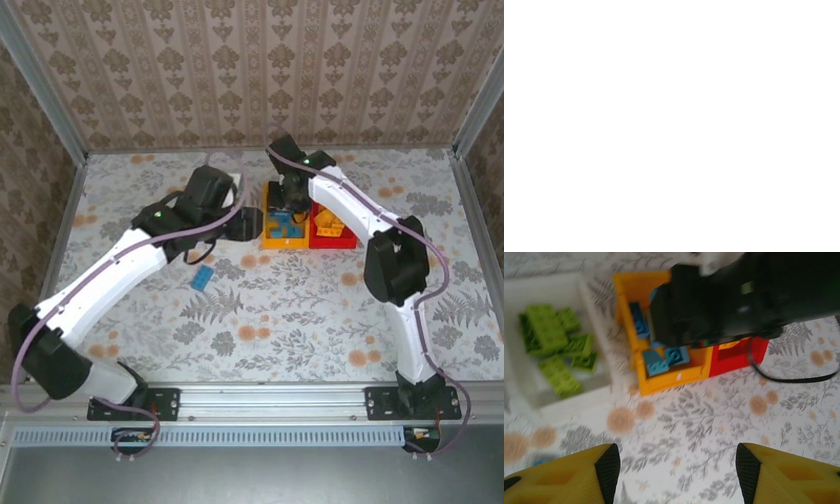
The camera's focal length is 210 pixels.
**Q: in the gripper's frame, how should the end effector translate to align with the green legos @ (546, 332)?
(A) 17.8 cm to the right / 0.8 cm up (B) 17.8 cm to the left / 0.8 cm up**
(B)

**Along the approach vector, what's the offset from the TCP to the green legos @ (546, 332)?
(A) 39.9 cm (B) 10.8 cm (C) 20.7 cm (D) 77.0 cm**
(C)

